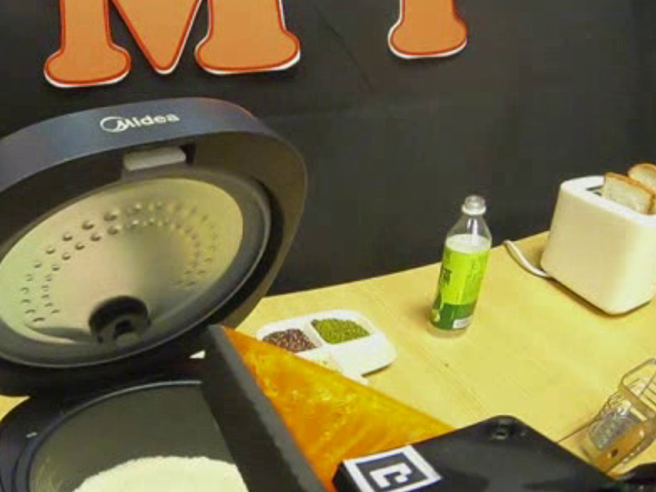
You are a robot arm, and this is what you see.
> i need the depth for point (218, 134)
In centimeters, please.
It's roughly 23.9 centimeters from the lens.
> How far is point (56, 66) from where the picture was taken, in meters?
Point (56, 66) sits about 0.586 meters away.
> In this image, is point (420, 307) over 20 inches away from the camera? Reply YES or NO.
YES
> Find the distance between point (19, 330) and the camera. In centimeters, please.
29.9 centimeters, roughly.
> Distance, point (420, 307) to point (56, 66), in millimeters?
Around 661 millimeters, point to point.
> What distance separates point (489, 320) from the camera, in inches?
About 30.6 inches.
